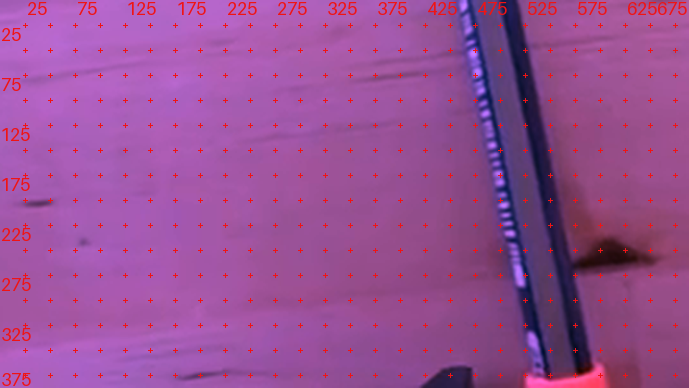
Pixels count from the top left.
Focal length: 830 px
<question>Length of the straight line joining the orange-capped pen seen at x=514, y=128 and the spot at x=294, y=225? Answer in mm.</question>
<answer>~34 mm</answer>
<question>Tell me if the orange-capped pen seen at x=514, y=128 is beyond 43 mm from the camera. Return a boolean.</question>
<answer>true</answer>
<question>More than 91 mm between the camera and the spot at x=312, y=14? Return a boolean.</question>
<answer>true</answer>
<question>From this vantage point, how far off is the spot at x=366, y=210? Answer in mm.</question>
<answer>~116 mm</answer>
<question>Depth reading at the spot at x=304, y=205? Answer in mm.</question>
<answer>~118 mm</answer>
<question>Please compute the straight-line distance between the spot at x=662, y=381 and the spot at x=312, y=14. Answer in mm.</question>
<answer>~69 mm</answer>
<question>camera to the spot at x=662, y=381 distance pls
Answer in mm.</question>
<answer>~107 mm</answer>
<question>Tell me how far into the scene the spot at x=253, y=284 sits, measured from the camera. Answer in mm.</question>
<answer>~120 mm</answer>
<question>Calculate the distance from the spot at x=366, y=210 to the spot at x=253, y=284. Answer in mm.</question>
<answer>~19 mm</answer>
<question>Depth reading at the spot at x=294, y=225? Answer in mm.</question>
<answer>~119 mm</answer>
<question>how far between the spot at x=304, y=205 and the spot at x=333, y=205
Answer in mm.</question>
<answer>~4 mm</answer>
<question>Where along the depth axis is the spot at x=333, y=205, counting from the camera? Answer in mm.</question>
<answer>~118 mm</answer>
